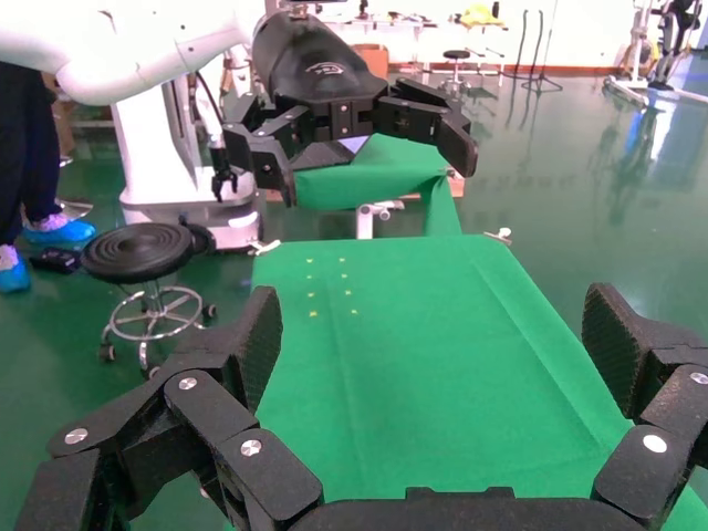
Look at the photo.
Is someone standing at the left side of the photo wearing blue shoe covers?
Yes, the person at the left has blue coverings on their feet.

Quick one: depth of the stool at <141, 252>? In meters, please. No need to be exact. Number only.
1.4

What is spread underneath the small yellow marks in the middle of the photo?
The small yellow marks are on a green cloth.

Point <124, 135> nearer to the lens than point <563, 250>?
yes

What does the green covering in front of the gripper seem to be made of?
It seems to be made of fabric.

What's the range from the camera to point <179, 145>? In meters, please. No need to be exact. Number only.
1.9

